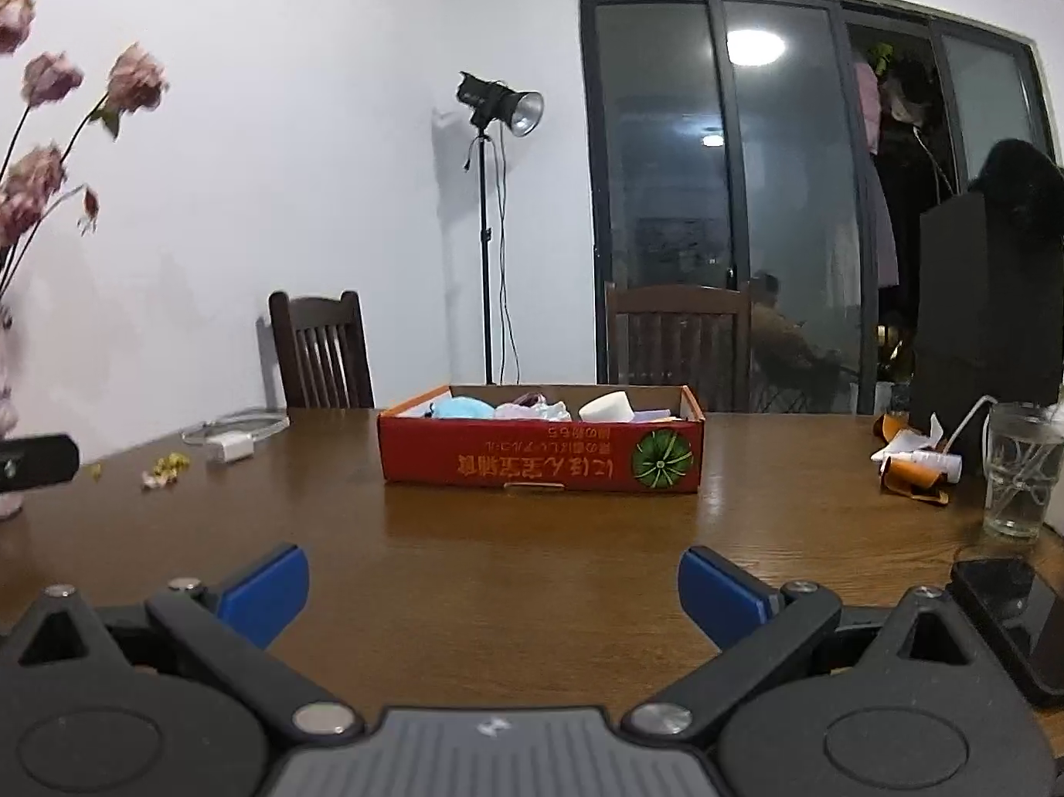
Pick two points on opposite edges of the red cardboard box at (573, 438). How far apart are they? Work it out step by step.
Actual span ≈ 32.1 cm
Edge pixels: (378, 437), (702, 440)
Span in pixels = √((702 - 378)² + (440 - 437)²) = 324 px
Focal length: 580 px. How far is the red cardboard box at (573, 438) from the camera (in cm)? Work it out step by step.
Distance from the camera = focal length · actual span / span in pixels = 580 · 32.1 / 324 = 57.5 cm
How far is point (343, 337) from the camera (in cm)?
141.1
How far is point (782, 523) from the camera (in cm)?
43.5
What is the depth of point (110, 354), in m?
0.737
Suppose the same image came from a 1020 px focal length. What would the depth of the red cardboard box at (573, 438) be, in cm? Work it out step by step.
Distance from the camera = focal length · actual span / span in pixels = 1020 · 32.1 / 324 = 101.1 cm
